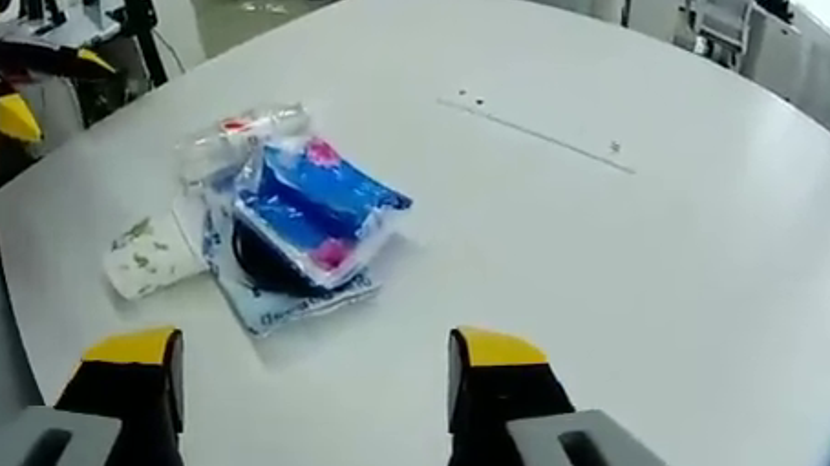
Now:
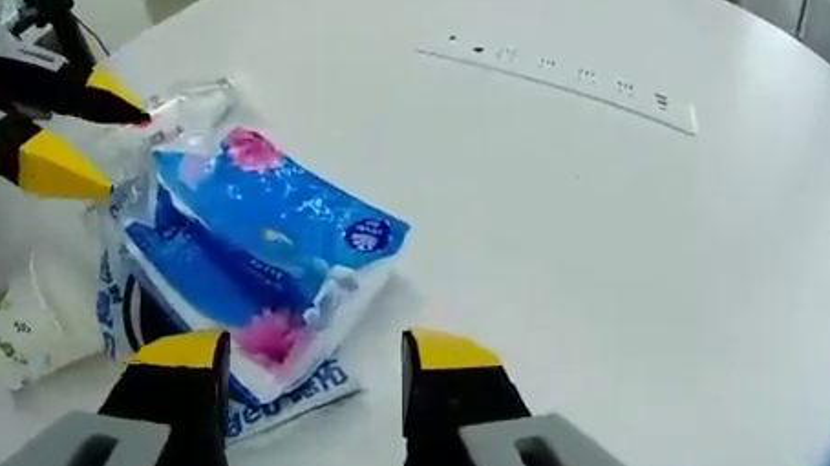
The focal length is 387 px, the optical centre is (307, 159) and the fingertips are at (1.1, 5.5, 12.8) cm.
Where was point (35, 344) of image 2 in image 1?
[167, 258]
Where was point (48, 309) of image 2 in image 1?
[182, 236]
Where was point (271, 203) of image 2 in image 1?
[336, 183]
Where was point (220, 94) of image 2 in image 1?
[297, 116]
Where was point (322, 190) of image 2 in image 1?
[366, 181]
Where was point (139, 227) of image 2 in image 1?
[247, 192]
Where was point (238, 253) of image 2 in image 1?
[319, 205]
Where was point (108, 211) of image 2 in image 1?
[211, 185]
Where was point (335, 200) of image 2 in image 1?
[373, 186]
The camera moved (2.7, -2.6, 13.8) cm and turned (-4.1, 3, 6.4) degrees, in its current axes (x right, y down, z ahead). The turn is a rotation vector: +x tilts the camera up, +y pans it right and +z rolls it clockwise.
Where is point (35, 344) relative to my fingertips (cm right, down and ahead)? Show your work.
Same point in image 1: (167, 258)
Lens distortion: too large to triangulate
Depth by eye ≈ 15.0 cm
Right of the camera ≈ -14.5 cm
Down from the camera ≈ 9.9 cm
Offset = (right, down, depth) - fingertips = (-14.5, 9.9, 15.0) - (1.1, 5.5, 12.8) = (-15.6, 4.4, 2.2) cm
Would closing now pinch that exact spot? no
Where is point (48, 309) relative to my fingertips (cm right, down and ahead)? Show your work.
Same point in image 1: (182, 236)
Lens distortion: too large to triangulate
Depth by eye ≈ 15.6 cm
Right of the camera ≈ -13.5 cm
Down from the camera ≈ 7.9 cm
Offset = (right, down, depth) - fingertips = (-13.5, 7.9, 15.6) - (1.1, 5.5, 12.8) = (-14.6, 2.4, 2.8) cm
Would closing now pinch that exact spot? no
